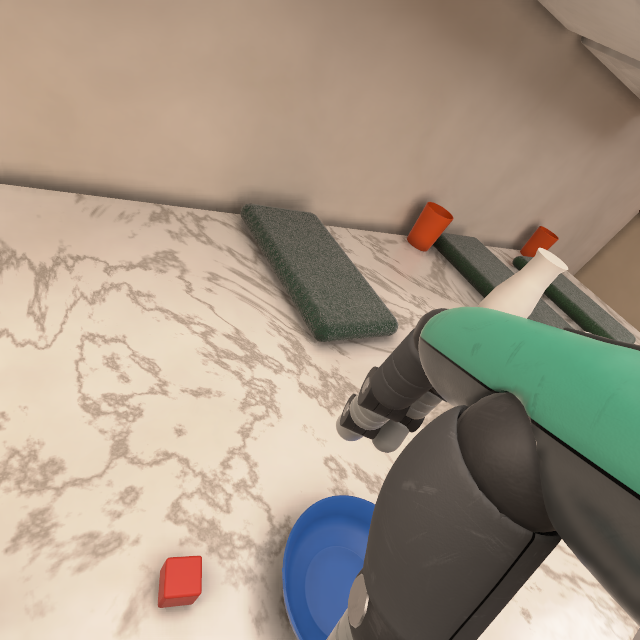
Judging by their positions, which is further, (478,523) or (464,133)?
(464,133)

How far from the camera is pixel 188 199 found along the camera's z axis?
0.92 meters

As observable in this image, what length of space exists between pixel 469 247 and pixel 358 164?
0.55m

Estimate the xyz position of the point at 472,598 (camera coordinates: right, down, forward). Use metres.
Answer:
(0.033, 0.061, 0.089)

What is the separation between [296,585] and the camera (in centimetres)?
43.7

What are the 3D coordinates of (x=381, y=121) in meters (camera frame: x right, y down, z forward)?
(0.151, -0.488, 1.003)

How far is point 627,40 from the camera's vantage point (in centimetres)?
83.1

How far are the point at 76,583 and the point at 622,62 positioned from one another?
59.05 inches

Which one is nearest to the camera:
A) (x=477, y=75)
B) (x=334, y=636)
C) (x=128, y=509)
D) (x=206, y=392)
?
(x=334, y=636)

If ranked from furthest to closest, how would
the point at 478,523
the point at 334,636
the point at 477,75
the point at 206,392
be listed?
the point at 477,75
the point at 206,392
the point at 334,636
the point at 478,523

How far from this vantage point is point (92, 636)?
13.79 inches

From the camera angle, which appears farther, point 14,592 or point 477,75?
point 477,75

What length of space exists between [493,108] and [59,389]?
1240mm

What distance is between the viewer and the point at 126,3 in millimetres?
623

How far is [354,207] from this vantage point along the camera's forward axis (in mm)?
1180

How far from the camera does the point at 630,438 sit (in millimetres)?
65

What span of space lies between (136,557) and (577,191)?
6.589ft

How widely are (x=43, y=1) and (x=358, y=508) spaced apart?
32.27 inches

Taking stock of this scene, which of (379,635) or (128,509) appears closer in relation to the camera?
(379,635)

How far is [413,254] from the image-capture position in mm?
1267

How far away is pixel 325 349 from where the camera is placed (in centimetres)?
75.7

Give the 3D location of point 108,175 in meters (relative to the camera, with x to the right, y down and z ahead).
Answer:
(-0.413, -0.282, 0.797)

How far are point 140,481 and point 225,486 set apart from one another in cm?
9.6
